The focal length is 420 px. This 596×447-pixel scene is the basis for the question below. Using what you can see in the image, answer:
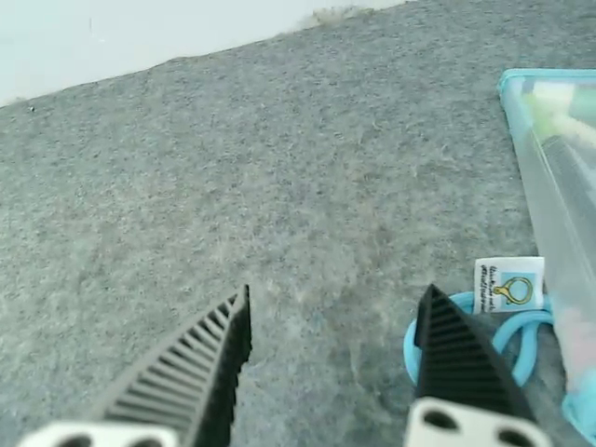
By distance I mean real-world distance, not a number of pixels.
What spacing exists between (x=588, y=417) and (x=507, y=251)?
85mm

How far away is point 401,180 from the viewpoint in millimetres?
261

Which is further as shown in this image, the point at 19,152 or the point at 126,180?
the point at 19,152

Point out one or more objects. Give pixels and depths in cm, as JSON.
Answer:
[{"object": "strap", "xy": [522, 326], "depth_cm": 18.6}]

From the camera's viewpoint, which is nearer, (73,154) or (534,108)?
(534,108)

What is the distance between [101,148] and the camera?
13.95 inches

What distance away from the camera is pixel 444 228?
231 mm

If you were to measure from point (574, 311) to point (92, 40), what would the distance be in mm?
446

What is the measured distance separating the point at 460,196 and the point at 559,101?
10.2 cm

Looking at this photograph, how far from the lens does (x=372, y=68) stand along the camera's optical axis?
0.35 m

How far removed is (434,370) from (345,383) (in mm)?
105

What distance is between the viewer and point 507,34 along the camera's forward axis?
1.118 ft

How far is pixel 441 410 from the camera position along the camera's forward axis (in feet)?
0.25

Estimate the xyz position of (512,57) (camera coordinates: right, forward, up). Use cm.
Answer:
(16.4, 32.1, 12.7)

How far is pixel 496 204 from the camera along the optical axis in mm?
235

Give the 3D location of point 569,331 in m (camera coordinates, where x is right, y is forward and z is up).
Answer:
(0.112, 0.173, -0.044)

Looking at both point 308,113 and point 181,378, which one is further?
point 308,113

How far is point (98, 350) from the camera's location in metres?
0.23
